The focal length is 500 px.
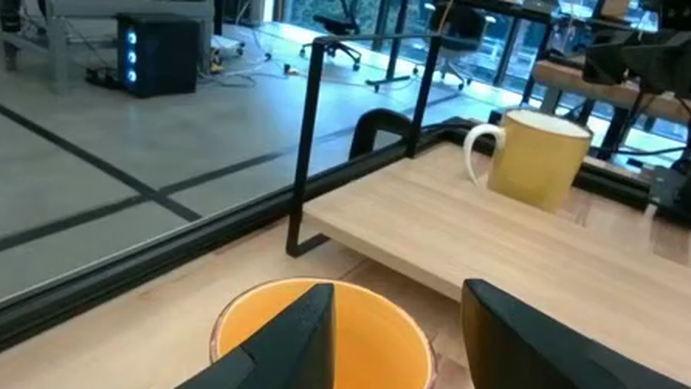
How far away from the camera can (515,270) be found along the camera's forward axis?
0.387 m

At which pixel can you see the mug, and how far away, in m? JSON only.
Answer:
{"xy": [380, 364], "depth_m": 0.206}

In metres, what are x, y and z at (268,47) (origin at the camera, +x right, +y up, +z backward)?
(-0.747, 1.427, -4.960)

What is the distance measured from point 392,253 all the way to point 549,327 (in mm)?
300

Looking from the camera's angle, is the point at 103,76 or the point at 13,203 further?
the point at 103,76

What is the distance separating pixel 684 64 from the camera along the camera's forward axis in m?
0.518

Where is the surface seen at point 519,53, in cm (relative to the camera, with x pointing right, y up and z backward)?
(158.6, 127.8, -459.7)

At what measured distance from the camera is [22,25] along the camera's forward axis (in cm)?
302.6

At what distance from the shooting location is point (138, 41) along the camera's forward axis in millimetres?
2988

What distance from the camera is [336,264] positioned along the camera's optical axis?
42.6 cm

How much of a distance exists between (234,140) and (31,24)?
145.6cm

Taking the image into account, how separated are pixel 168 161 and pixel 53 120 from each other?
0.726 m

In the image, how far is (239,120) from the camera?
10.292ft

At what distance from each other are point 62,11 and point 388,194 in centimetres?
299.8

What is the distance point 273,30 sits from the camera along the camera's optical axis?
5.406 meters

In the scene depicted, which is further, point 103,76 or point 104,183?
point 103,76

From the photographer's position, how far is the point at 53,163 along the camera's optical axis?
2.204m

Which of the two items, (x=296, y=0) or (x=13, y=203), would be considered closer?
(x=13, y=203)
